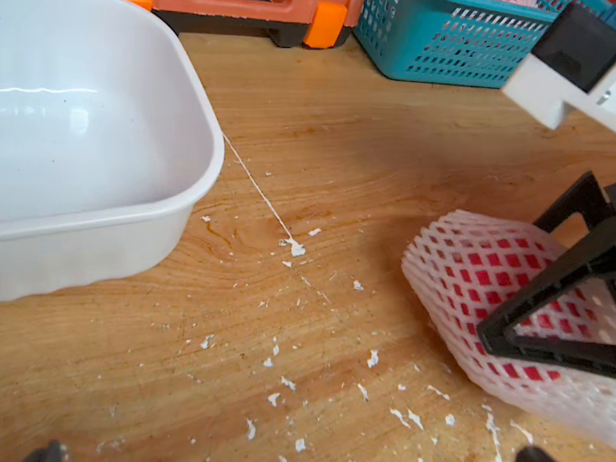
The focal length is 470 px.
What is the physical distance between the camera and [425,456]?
0.241 metres

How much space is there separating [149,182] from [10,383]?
123 millimetres

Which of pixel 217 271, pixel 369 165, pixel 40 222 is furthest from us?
pixel 369 165

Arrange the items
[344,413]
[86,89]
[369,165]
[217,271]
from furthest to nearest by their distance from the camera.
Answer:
[369,165], [86,89], [217,271], [344,413]

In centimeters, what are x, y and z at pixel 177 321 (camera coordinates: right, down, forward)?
(-6.5, 4.2, 23.3)

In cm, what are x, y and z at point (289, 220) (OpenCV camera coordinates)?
(-1.2, -0.7, 30.2)

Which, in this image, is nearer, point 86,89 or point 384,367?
point 384,367

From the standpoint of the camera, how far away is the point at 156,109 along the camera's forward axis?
0.279 meters

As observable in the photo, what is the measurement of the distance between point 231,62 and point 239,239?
0.178m

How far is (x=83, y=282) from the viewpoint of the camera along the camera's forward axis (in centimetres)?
21.5

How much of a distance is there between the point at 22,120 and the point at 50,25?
54 millimetres

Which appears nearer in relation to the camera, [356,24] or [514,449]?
[514,449]

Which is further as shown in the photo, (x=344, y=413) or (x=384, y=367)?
(x=384, y=367)

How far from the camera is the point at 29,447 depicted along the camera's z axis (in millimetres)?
179

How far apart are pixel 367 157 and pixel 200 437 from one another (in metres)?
0.241

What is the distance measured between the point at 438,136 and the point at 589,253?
25.3 centimetres

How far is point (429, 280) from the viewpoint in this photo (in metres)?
0.272

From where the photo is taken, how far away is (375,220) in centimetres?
33.3

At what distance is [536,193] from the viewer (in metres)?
0.441

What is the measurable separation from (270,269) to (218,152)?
0.080 m

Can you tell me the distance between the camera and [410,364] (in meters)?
0.271

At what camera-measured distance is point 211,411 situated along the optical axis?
21.4cm

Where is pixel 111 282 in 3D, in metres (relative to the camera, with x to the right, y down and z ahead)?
(-0.098, 0.023, 0.231)
